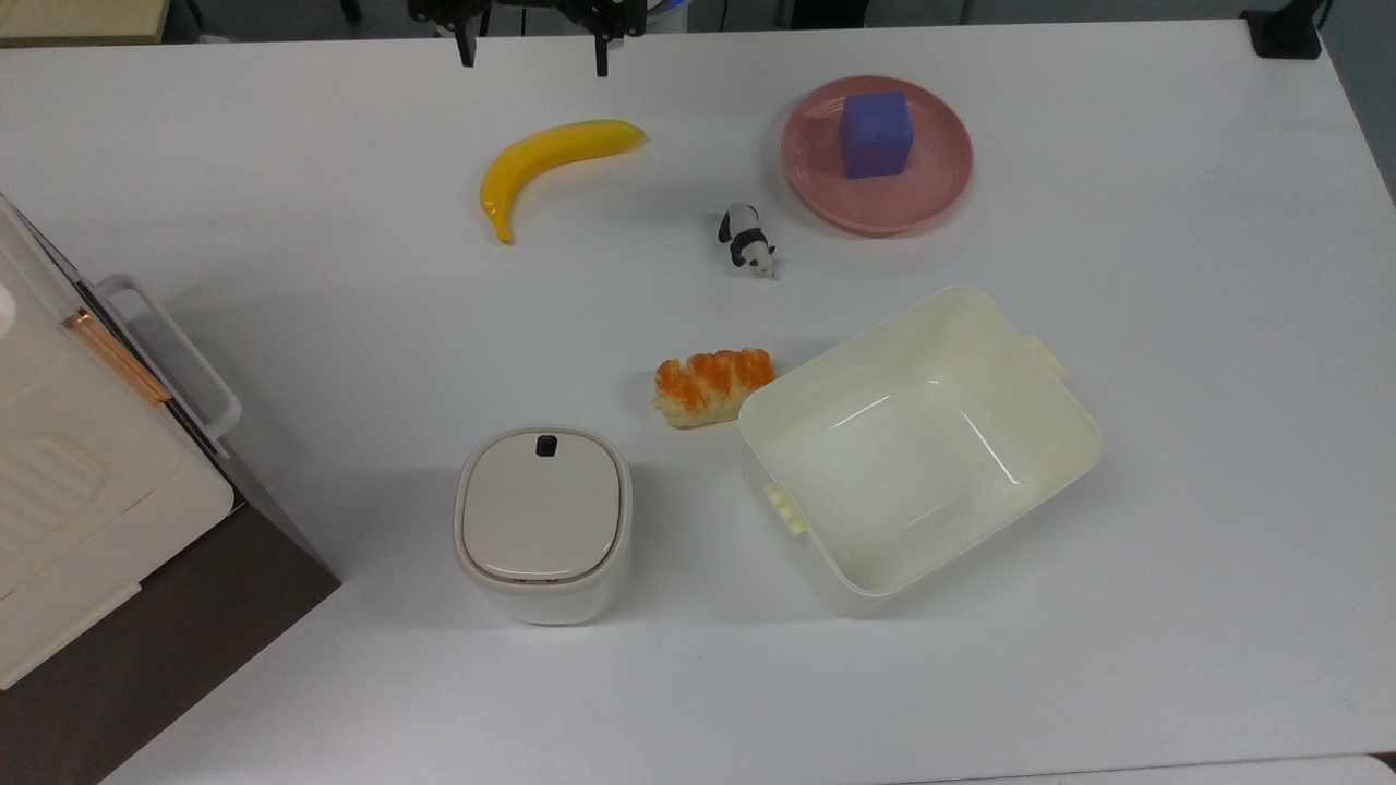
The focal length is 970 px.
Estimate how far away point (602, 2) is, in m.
0.631
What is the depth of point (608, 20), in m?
0.628
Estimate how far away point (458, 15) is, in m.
0.619
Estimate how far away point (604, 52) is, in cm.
65.5
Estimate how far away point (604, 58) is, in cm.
66.0
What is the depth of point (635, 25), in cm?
62.1
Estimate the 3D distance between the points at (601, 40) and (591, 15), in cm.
2.7
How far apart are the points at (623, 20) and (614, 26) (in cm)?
1.5
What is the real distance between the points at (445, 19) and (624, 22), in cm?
11.5
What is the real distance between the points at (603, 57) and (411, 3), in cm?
12.5
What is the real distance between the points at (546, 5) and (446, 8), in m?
0.068
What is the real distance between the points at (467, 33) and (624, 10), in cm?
11.6
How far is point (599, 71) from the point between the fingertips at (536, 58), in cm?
4.7
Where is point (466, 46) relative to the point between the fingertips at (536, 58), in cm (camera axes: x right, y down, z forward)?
-4.3, 0.0, -2.3
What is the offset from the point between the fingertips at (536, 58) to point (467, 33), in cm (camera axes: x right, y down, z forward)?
-4.2, -0.9, -2.3
